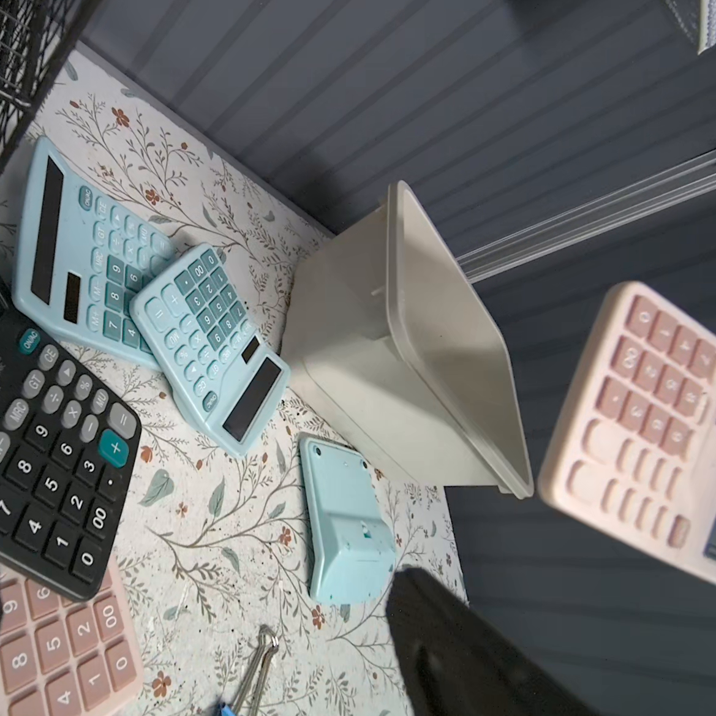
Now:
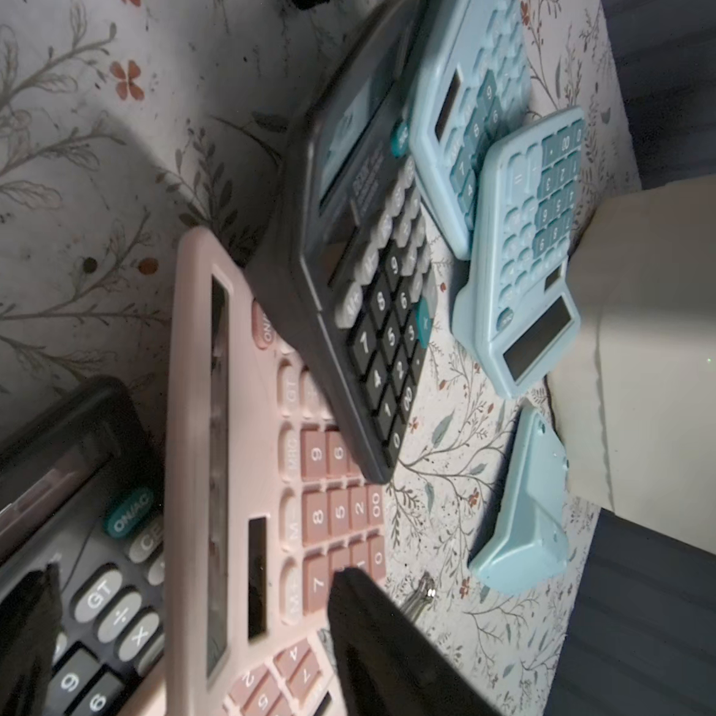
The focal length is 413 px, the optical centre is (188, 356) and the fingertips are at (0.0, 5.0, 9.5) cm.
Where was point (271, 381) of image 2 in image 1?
out of view
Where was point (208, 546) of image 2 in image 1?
out of view
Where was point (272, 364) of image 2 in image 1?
out of view
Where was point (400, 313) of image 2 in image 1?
[64, 460]
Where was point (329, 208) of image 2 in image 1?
out of view
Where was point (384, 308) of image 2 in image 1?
[32, 468]
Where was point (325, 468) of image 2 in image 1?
[28, 613]
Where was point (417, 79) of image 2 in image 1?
[17, 306]
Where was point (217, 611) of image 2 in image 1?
out of view
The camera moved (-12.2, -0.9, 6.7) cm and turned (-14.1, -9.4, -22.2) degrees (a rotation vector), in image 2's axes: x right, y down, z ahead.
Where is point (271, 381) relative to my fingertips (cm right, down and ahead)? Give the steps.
In image 1: out of view, so can't triangulate
Depth by eye: about 13.8 cm
Right of the camera = (x - centre x) * depth / focal length = (271 - 188) * 13.8 / 413 = 2.8 cm
Down from the camera = (y - centre y) * depth / focal length = (381 - 356) * 13.8 / 413 = 0.8 cm
Offset = (right, down, depth) - fingertips = (2.8, 0.8, 13.8) - (0.0, 5.0, 9.5) = (2.8, -4.2, 4.3) cm
Between the fingers? no
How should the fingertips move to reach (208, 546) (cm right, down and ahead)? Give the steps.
In image 1: out of view, so can't triangulate
Depth by eye: about 10.3 cm
Right of the camera: about 0.5 cm
Down from the camera: about 4.5 cm
Offset = (right, down, depth) - fingertips = (0.5, 4.5, 10.3) - (0.0, 5.0, 9.5) = (0.5, -0.5, 0.8) cm
Between the fingers? maybe
